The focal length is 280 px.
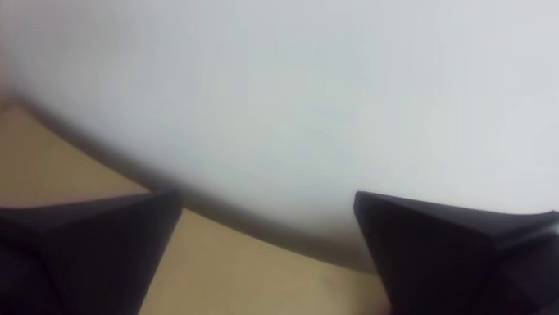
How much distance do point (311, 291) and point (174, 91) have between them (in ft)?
1.40

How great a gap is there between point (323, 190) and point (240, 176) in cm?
16.8

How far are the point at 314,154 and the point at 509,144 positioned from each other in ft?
1.22

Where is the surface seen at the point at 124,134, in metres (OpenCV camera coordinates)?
(-0.369, -0.048, 0.598)

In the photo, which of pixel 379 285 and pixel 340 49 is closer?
pixel 340 49

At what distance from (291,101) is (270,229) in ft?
1.05

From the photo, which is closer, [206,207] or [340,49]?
[340,49]

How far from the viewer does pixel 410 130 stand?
1.391 ft

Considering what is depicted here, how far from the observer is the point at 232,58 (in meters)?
0.43

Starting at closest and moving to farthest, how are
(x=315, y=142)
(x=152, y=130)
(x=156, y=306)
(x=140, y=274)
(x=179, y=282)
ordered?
(x=140, y=274) → (x=156, y=306) → (x=179, y=282) → (x=315, y=142) → (x=152, y=130)

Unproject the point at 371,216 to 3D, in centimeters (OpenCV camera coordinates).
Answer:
(3.2, 2.1, 9.5)

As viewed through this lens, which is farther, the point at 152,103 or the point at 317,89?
the point at 152,103

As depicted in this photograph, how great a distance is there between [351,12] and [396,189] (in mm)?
323

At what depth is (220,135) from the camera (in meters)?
0.53

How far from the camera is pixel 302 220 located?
1.957 feet

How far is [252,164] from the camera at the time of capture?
1.784 ft

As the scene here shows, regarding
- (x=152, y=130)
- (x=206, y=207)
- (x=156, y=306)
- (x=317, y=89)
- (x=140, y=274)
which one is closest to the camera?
(x=140, y=274)

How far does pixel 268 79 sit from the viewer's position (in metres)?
0.44

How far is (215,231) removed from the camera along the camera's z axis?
1.523 ft

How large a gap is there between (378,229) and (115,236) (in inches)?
3.19

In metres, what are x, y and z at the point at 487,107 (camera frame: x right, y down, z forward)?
(0.340, -0.071, 0.363)

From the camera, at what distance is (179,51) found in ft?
1.47

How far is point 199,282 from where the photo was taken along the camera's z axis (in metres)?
0.38
